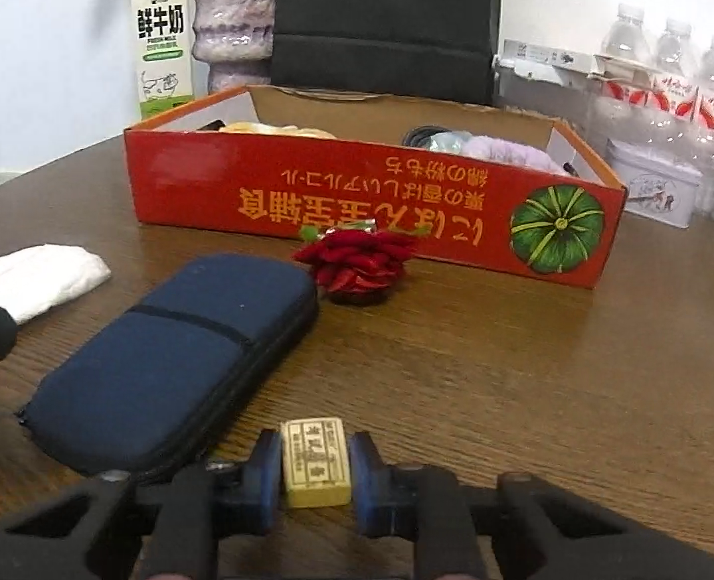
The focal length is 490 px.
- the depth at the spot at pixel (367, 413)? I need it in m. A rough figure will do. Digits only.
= 0.19
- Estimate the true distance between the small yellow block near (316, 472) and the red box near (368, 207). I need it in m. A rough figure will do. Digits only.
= 0.21
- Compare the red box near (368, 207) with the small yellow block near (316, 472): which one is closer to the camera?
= small yellow block
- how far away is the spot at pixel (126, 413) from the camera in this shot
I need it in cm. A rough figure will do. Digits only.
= 15
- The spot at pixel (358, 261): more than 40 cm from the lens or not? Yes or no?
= no
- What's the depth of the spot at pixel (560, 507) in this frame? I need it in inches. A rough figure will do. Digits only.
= 3
